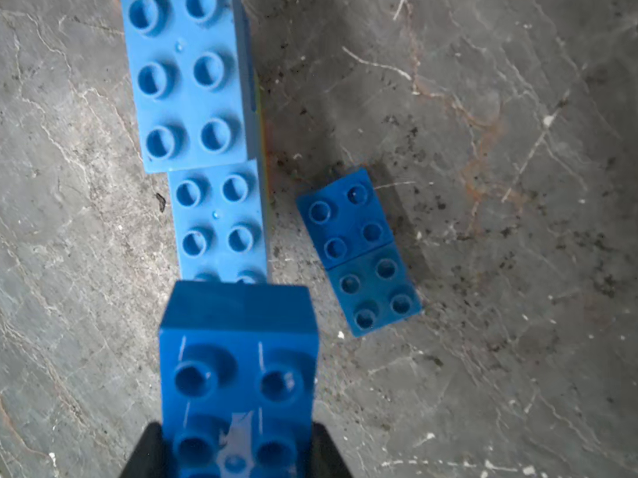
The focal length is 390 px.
Operator: Please determine whether the spot at (489, 306) is closer to the camera than the blue toy brick at pixel (191, 50).
Robot: No
Operator: How much extra depth does the spot at (54, 147) have over the blue oblong brick at pixel (234, 352) in cm?
Robot: 9.6
Operator: what is distance between the blue oblong brick at pixel (234, 352) and the blue toy brick at pixel (191, 50)
In cm, please.
Robot: 7.9
Operator: Depth of the spot at (247, 199) from the viewer in cm?
Robot: 12.3
